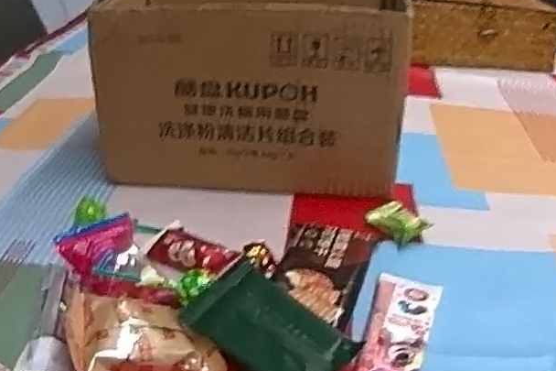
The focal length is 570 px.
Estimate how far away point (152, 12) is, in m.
0.355
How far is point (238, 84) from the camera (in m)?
0.382
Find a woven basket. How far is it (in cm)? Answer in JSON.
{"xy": [460, 23], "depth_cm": 68.9}
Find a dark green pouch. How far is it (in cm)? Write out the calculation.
Pixel: (251, 316)
Edges: (239, 368), (294, 300)
Span in pixels = sqrt((294 - 239)^2 + (368 - 300)^2) = 87 px
Physical span: about 4.6 cm
Depth = focal length * physical span / span in pixels = 570 * 4.6 / 87 = 30.1 cm
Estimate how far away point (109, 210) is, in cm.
41.3
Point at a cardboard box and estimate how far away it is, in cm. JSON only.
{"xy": [231, 81], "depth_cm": 38.0}
